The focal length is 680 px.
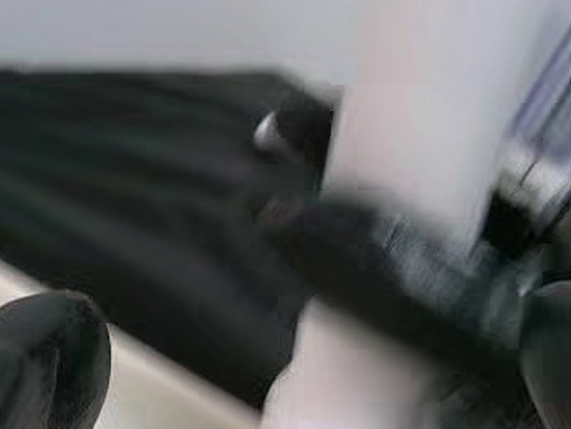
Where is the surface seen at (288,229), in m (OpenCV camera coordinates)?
(0.001, 0.003, 0.122)

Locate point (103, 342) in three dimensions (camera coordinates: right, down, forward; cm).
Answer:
(-2.6, 1.8, 9.4)

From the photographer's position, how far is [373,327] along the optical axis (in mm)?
126

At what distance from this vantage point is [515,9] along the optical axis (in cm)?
12.1

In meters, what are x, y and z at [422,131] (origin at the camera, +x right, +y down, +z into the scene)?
(0.026, -0.015, 0.128)

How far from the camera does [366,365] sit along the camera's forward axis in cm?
13.9

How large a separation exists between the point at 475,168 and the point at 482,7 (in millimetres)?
29

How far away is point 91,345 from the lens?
3.53 inches

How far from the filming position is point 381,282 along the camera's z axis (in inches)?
4.81

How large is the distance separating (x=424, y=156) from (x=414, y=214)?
1.1 cm

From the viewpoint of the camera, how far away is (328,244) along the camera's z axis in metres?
0.121

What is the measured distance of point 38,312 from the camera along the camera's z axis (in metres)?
0.083

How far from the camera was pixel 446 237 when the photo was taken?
0.437ft

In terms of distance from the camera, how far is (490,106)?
128 mm

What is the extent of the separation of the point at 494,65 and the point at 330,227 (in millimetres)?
41

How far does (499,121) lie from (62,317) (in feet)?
0.291

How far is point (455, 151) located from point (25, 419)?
92mm
